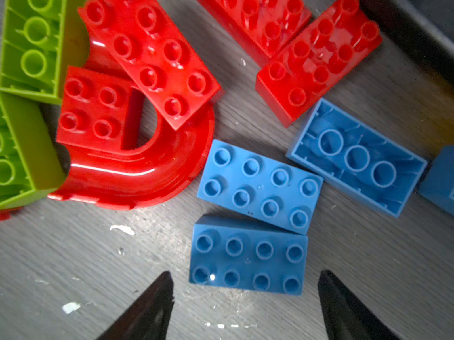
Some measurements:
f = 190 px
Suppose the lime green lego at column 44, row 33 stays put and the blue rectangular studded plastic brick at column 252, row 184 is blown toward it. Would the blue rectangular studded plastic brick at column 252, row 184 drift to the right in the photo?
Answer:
no
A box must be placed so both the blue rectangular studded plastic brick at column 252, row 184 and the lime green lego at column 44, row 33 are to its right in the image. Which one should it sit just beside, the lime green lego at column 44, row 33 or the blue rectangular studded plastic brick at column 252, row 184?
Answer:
the lime green lego
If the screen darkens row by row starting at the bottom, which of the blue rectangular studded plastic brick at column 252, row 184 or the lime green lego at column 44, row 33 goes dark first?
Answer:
the blue rectangular studded plastic brick
